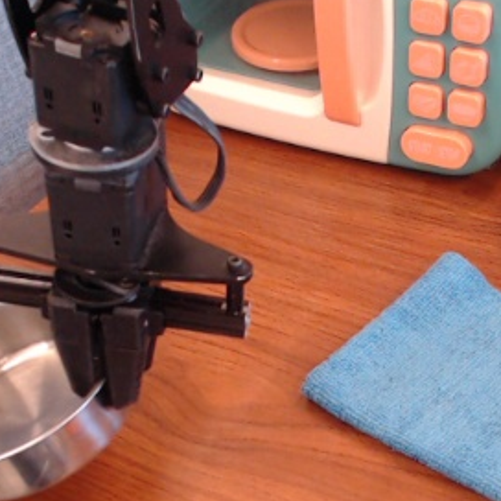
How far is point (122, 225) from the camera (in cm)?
36.8
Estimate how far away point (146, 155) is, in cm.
35.3
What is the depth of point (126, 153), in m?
0.350
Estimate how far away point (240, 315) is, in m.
0.398
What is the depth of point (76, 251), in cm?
37.7
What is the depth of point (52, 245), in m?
0.386
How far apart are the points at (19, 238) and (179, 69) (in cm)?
8.5
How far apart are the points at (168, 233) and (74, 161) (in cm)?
5.9
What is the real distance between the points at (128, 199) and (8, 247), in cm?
5.2
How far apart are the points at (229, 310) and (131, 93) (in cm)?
8.6
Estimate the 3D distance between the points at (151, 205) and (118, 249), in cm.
2.4
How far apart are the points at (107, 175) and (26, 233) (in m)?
0.058
